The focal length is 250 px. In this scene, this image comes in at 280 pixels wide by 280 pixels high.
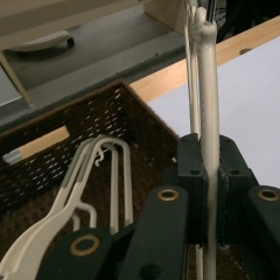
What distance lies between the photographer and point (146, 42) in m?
1.797

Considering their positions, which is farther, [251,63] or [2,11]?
[2,11]

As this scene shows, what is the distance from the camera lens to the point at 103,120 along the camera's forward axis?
1.227ft

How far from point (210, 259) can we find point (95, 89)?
150.5 centimetres

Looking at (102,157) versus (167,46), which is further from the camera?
(167,46)

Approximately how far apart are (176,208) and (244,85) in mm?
486

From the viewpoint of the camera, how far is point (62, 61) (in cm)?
175.1

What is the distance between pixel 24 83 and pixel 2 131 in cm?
40.0

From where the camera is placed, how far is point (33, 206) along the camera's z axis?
375 millimetres

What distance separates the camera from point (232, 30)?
5.189 feet

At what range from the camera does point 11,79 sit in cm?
137.0

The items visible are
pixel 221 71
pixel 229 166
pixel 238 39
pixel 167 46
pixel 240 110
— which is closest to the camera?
pixel 229 166

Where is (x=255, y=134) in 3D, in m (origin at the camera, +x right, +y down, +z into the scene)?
(0.195, -0.009, 0.407)

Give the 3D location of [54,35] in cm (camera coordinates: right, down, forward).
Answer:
(-55.5, -68.8, 175.9)

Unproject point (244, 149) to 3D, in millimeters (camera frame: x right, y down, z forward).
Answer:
(168, 16, 390)

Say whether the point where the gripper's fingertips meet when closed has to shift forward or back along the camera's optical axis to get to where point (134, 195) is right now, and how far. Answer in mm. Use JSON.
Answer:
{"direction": "forward", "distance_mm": 249}

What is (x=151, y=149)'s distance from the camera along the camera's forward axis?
360 mm

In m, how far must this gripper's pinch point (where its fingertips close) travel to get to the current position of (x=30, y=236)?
0.189

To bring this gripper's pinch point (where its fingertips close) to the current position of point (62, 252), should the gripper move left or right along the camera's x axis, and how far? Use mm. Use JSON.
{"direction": "left", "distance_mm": 43}

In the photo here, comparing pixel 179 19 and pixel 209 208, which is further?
pixel 179 19

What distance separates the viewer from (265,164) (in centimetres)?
36.6

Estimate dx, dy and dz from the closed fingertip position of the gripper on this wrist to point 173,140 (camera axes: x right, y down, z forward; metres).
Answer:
(0.011, -0.007, 0.166)

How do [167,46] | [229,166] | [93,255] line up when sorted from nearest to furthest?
1. [93,255]
2. [229,166]
3. [167,46]

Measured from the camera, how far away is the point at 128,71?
5.232ft

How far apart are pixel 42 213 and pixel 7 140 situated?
111mm

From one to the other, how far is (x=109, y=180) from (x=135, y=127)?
0.284 ft

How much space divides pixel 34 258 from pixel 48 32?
4.415ft
